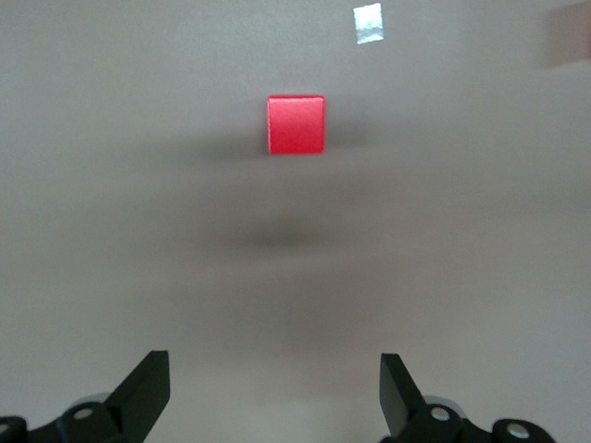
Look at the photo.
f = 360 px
### What distance is pixel (399, 189) from the camera at?
38.4 cm.

### Not the pixel distance, the real one: how far is pixel (199, 403) from pixel (209, 111)?
38.0 cm.

### Any idea how far pixel (420, 21) is from pixel (399, 189)?
16.0 cm.

### Under 60 cm from the camera, pixel (420, 21)?
Yes.

### Tell me the distance from the viewpoint to pixel (443, 143).
36.9 cm.

